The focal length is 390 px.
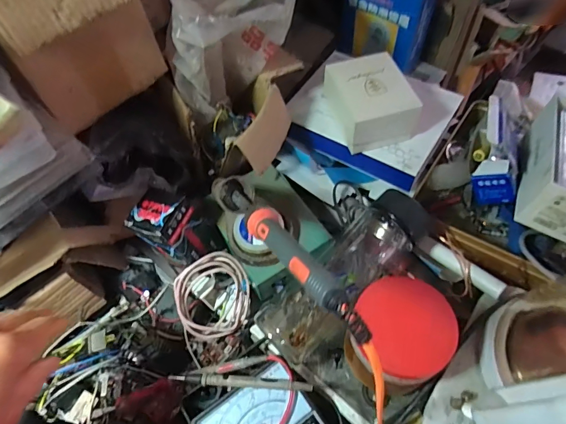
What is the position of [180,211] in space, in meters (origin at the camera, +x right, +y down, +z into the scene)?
(-0.108, 0.000, 0.409)

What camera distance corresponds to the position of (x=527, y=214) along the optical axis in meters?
0.423

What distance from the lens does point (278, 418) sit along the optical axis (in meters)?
0.391

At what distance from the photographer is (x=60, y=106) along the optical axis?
0.362m

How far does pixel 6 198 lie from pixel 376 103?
14.98 inches

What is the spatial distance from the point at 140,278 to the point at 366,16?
0.529 m

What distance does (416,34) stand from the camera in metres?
0.629

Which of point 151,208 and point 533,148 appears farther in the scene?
point 533,148

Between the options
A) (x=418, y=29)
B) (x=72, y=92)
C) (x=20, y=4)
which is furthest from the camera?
(x=418, y=29)

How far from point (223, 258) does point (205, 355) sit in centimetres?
11.5

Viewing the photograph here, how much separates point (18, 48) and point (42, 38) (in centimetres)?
1.9

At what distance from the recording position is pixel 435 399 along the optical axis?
14.83 inches

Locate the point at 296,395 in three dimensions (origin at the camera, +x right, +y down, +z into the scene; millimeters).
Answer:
(13, 186, 394)

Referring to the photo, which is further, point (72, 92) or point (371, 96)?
point (371, 96)

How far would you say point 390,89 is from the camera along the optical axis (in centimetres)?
47.4

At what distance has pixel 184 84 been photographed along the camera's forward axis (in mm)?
451

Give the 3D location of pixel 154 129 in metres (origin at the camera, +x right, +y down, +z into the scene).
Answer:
(-0.161, -0.103, 0.491)

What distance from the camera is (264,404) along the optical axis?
1.303 ft

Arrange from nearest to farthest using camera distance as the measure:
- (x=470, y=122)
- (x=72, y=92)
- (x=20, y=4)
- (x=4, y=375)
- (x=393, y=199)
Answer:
(x=4, y=375), (x=20, y=4), (x=72, y=92), (x=393, y=199), (x=470, y=122)

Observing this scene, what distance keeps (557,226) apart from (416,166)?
0.161 meters

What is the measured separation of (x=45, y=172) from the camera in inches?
12.17

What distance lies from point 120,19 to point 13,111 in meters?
0.155

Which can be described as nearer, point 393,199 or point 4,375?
point 4,375
